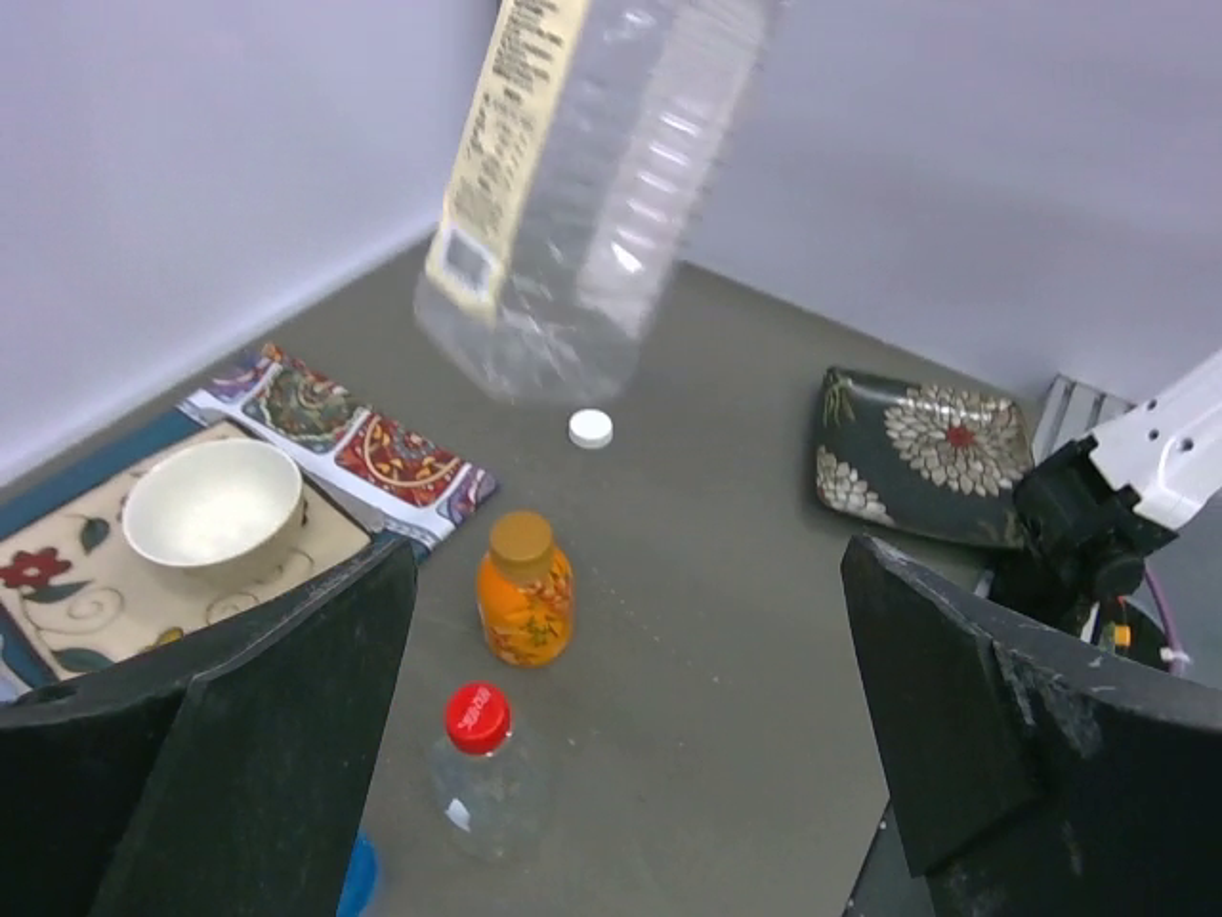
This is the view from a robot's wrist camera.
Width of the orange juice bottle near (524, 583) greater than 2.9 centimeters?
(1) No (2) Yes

(2) Yes

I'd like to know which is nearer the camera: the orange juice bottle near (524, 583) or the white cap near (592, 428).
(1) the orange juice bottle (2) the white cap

(1) the orange juice bottle

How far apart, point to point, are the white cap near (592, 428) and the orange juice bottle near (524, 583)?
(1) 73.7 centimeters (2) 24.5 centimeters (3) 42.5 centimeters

(2) 24.5 centimeters

